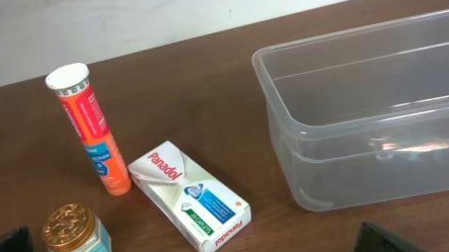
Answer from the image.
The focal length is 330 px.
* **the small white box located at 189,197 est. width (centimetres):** 5.3
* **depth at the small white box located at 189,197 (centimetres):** 28.0
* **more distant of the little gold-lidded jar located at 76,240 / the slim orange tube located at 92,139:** slim orange tube
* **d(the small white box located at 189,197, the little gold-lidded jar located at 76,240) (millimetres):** 93
